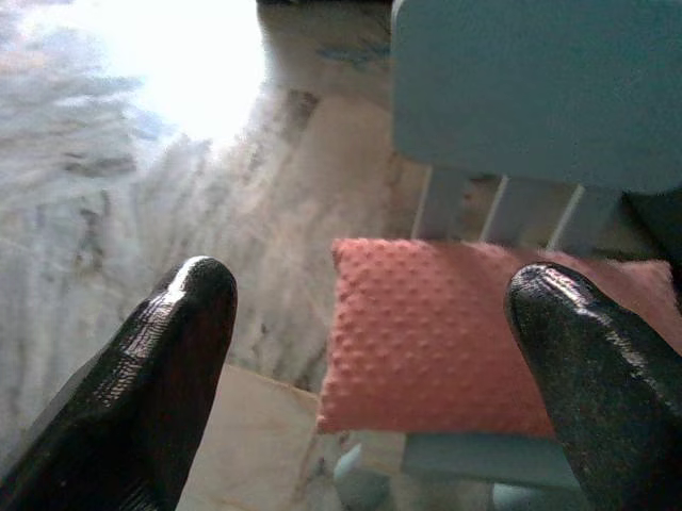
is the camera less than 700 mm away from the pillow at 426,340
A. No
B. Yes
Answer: B
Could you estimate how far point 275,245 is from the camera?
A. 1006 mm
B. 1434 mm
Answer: A
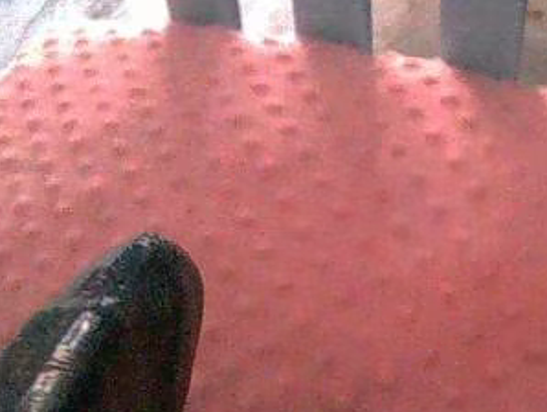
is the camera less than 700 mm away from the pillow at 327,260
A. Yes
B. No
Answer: A
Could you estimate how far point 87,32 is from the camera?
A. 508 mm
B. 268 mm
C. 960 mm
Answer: A
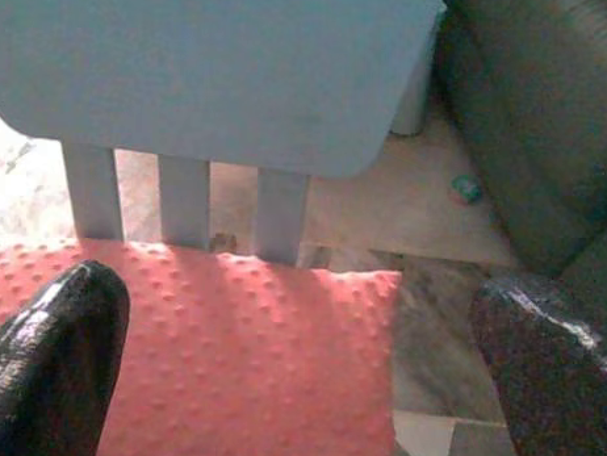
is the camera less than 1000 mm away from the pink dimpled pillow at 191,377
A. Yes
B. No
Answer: A
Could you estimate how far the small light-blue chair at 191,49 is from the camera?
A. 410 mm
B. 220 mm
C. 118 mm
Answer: A
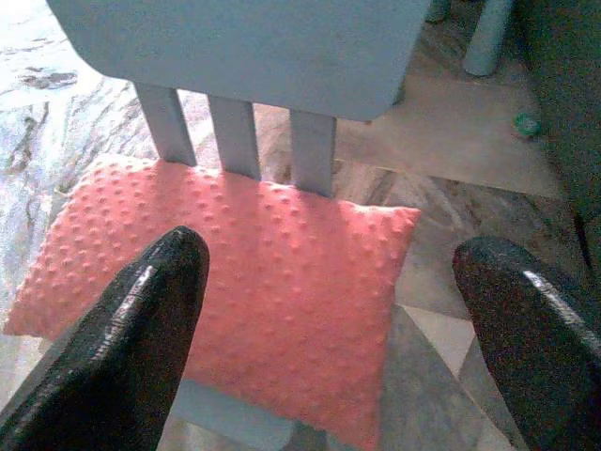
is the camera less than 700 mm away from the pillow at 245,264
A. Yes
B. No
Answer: A
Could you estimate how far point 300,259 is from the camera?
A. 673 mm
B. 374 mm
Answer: B
